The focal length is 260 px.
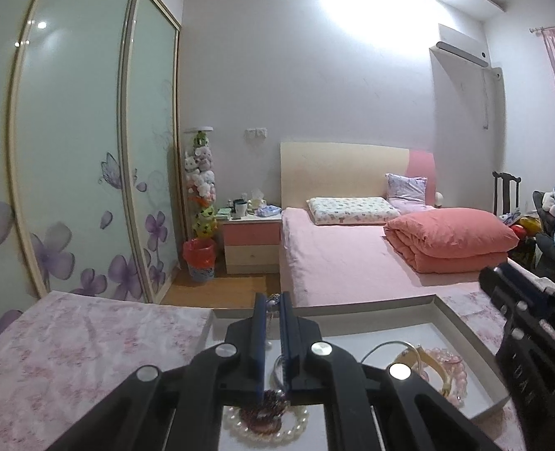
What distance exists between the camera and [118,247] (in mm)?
1184

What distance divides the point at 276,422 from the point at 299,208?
1949mm

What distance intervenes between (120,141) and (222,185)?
40.85 inches

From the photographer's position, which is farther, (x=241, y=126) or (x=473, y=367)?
(x=241, y=126)

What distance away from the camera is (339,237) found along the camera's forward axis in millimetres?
1487

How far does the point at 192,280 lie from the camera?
1886mm

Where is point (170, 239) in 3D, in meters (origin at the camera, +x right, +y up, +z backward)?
(-0.839, -0.105, -1.883)

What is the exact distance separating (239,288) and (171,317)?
148.5 centimetres

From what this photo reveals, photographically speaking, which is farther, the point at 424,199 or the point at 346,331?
the point at 424,199

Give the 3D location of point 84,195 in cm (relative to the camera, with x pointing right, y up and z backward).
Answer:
(-86.5, 14.7, -89.8)

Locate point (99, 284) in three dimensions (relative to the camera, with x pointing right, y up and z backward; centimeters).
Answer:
(-85.1, -27.1, -97.9)

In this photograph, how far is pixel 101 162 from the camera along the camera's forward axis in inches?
40.09

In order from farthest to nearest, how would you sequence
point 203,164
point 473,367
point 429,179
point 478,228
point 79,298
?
1. point 429,179
2. point 203,164
3. point 478,228
4. point 79,298
5. point 473,367

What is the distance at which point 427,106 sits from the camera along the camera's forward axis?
194.1 cm

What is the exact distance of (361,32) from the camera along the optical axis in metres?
1.758

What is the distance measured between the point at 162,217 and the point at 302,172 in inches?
45.37

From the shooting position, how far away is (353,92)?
1.925 metres

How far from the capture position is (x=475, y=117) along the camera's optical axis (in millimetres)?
1951

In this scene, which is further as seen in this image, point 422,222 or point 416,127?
point 416,127

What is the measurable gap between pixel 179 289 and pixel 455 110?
10.019 ft

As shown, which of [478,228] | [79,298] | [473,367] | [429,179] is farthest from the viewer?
[429,179]

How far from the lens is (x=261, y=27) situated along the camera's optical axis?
5.724ft

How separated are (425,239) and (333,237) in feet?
1.973
